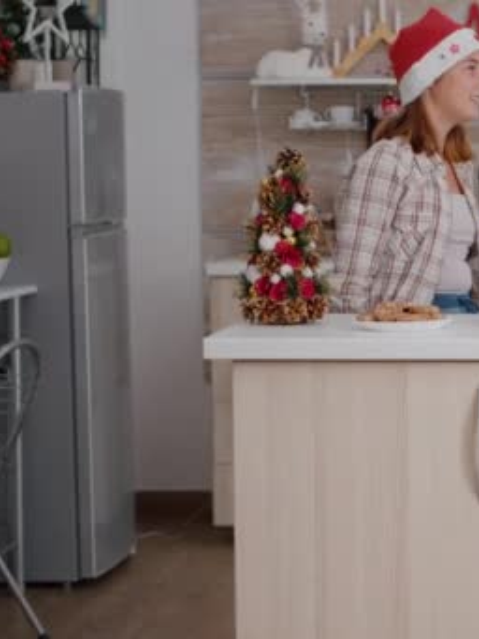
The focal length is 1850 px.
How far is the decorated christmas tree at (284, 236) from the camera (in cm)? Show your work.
Edges: (285, 148), (284, 325)
Real size: about 30.1 cm
Apparent size = sqrt((285 - 284)^2 + (325 - 148)^2) = 177 px
Distance = focal length * real size / apparent size = 1850 * 30.1 / 177 = 314.6 cm
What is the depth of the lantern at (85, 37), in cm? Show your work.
Edges: (83, 0), (83, 85)
Real size: about 26.8 cm
Apparent size = 85 - 0 = 85 px
Distance = focal length * real size / apparent size = 1850 * 26.8 / 85 = 583.3 cm
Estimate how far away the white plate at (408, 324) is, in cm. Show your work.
Edges: (355, 325), (450, 323)
Real size: about 15.3 cm
Apparent size = sqrt((450 - 355)^2 + (325 - 323)^2) = 95 px
Distance = focal length * real size / apparent size = 1850 * 15.3 / 95 = 297.9 cm
